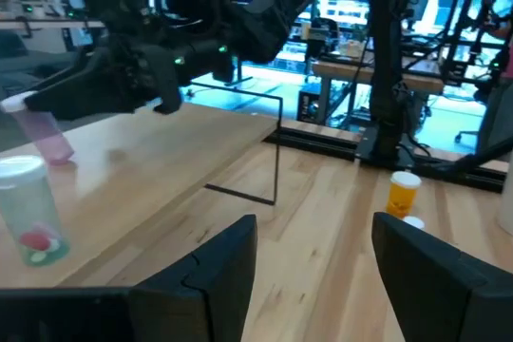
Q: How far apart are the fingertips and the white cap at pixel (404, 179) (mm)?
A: 428 mm.
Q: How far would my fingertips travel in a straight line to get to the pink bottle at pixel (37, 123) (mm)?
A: 281 mm.
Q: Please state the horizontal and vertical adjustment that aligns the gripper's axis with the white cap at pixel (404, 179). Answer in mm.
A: Right 180 mm / down 122 mm.
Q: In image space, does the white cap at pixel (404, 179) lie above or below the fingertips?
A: Above.
